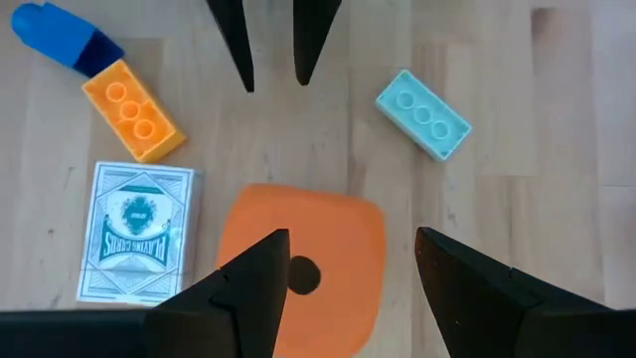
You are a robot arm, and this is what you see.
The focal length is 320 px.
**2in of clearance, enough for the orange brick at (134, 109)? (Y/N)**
Y

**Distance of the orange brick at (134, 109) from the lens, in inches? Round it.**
8in

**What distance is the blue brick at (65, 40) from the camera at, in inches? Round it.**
8in

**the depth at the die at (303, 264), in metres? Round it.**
0.15m

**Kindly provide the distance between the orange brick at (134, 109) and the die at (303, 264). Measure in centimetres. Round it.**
16cm

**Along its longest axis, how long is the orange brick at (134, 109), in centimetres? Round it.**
7cm

